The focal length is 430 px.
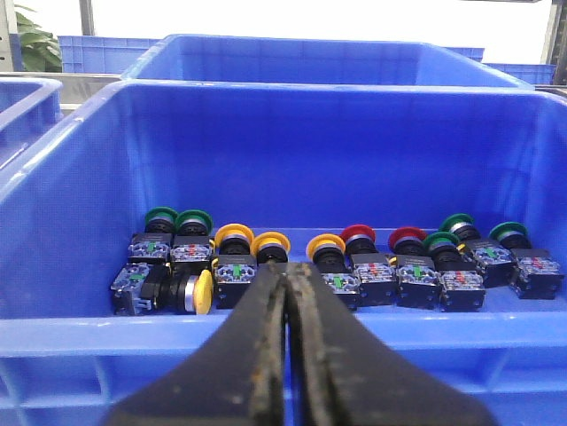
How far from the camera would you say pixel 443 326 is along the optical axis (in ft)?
0.476

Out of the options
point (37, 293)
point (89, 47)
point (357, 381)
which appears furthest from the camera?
point (89, 47)

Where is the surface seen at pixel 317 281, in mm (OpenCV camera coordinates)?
(8, 21, 105)

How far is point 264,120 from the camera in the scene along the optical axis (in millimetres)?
423

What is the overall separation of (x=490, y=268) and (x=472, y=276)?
0.099 ft

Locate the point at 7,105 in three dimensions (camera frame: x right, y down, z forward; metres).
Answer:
(-0.253, -0.080, 0.400)

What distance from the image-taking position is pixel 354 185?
0.463 meters

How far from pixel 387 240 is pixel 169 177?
0.791 ft

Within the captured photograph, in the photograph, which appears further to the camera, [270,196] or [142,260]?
[270,196]

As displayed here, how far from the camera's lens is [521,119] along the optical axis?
44.0 centimetres

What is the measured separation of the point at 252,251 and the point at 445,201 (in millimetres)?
223

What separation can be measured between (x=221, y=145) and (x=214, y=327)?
1.017 feet

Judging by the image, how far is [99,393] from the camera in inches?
5.67

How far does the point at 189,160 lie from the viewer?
17.22 inches

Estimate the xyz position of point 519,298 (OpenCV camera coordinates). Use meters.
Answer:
(0.215, 0.096, 0.401)

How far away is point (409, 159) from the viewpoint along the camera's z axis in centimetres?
45.3

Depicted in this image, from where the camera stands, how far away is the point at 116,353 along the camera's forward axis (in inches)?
5.15

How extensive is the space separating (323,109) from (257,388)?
1.241ft

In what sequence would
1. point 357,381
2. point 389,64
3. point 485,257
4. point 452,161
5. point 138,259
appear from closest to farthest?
point 357,381, point 138,259, point 485,257, point 452,161, point 389,64

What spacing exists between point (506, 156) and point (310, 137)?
0.686ft

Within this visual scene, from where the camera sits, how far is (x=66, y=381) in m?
0.141

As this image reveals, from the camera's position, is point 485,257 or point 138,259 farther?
point 485,257

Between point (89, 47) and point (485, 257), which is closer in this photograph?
point (485, 257)
